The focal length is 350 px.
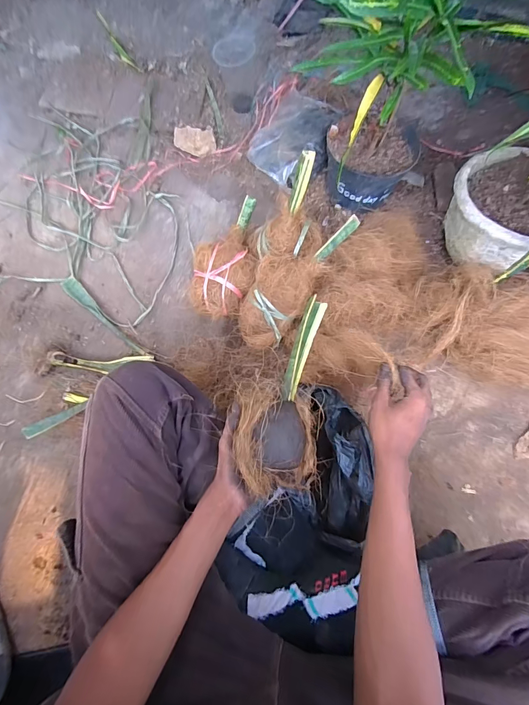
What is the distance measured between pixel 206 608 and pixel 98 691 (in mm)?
139

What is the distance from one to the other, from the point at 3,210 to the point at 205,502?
0.772 m

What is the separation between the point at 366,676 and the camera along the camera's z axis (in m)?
0.332

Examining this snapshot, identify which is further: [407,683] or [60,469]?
[60,469]

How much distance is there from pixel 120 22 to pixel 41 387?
0.954 m

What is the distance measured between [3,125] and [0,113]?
0.139ft

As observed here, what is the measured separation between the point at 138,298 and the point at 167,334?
98 mm

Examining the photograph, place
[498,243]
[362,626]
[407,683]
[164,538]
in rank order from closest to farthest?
1. [407,683]
2. [362,626]
3. [164,538]
4. [498,243]

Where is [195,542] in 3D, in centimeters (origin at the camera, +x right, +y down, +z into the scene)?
(-8.6, 23.3, 42.7)

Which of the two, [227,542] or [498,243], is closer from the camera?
[227,542]

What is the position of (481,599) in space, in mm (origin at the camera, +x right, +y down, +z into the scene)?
(236, 270, 387)

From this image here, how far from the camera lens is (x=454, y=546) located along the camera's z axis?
53.3 cm

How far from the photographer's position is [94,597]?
0.405 meters

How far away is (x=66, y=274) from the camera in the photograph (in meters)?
0.728

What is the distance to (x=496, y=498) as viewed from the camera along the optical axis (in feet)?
2.006

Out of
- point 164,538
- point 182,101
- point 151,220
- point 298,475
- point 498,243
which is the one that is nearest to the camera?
point 164,538

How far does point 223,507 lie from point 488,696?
327 millimetres

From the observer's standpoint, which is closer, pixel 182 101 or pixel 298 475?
pixel 298 475

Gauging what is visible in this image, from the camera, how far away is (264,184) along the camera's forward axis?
77.0 cm

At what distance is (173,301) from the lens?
27.82 inches

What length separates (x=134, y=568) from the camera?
1.338ft

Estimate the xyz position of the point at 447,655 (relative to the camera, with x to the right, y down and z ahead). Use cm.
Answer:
(20.0, 33.3, 38.7)

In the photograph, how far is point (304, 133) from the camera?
2.304 ft
